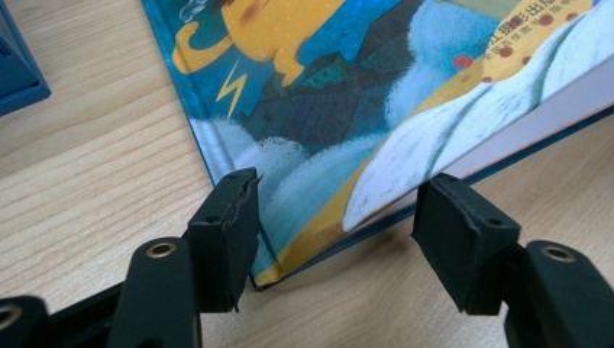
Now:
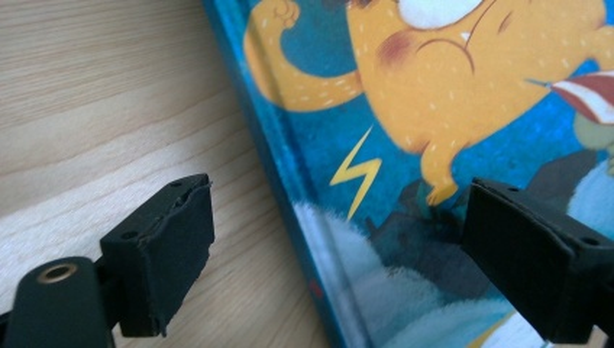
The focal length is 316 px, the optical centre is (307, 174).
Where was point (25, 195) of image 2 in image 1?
[74, 140]
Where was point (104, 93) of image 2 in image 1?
[136, 69]
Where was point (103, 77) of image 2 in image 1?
[136, 59]
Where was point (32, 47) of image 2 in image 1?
[93, 47]
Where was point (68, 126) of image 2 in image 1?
[108, 94]
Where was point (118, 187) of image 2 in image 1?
[135, 131]
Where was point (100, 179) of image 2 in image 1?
[123, 126]
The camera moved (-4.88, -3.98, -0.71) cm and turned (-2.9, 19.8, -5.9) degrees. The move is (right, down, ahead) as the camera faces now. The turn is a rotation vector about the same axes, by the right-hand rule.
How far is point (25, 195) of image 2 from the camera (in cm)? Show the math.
In image 1: (74, 140)
Lens distortion: small
Without the rotation = (74, 140) rotated by (2.9, -19.8, 5.9) degrees = (-160, 62)
Disparity in x = -160 - 25 = -185 px
Pixels from centre = -160 - 307 = -467 px
Depth = (focal length * move right - pixels from centre * move ahead) / disparity = (316 * (-4.88) - (-467) * (-0.71)) / (-185) = (-1542.08 - 331.57) / (-185) = -1873.65 / (-185) = 10.1 cm
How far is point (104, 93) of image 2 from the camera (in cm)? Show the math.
In image 1: (136, 69)
Lens distortion: small
Without the rotation = (136, 69) rotated by (2.9, -19.8, 5.9) degrees = (-35, -16)
Disparity in x = -35 - 104 = -139 px
Pixels from centre = -35 - 307 = -342 px
Depth = (focal length * move right - pixels from centre * move ahead) / disparity = (316 * (-4.88) - (-342) * (-0.71)) / (-139) = (-1542.08 - 242.82) / (-139) = -1784.9 / (-139) = 12.8 cm
